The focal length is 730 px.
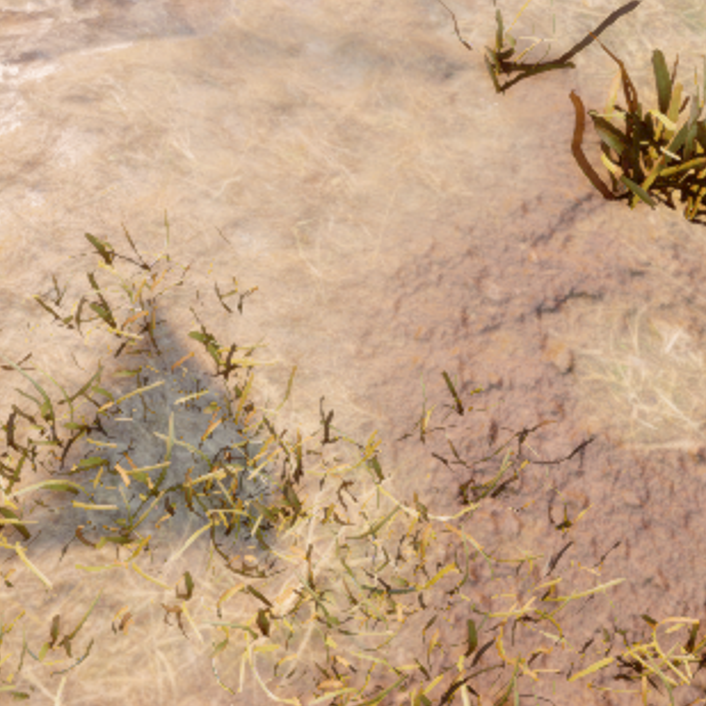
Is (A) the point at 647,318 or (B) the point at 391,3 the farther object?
(B) the point at 391,3

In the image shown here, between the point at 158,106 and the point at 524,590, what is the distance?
3.67 meters

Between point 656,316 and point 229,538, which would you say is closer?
point 229,538

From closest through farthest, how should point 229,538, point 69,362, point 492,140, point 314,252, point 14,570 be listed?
1. point 14,570
2. point 229,538
3. point 69,362
4. point 314,252
5. point 492,140

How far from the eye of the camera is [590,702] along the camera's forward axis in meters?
3.41

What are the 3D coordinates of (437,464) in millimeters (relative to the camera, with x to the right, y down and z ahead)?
(441, 582, 3848)

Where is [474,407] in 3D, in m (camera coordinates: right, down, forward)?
(0.67, 0.30, 4.05)

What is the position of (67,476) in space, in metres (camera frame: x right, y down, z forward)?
(-1.36, 0.58, 3.49)

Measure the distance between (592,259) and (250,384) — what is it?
2.46 m

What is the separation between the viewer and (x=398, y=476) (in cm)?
379

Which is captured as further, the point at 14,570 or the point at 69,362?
the point at 69,362

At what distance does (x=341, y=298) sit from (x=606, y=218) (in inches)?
78.2

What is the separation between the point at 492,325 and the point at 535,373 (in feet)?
1.25

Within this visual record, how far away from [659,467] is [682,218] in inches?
76.8

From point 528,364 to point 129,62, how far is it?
3313 millimetres

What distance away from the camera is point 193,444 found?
3709mm

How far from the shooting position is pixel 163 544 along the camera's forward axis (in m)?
3.44

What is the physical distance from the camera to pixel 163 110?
474 centimetres

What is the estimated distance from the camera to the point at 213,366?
3.94 m

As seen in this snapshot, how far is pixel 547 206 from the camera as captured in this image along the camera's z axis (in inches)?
193

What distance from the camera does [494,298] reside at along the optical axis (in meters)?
4.44

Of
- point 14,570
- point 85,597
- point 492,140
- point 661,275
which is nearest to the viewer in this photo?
point 14,570

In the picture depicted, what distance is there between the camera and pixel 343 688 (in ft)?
10.1
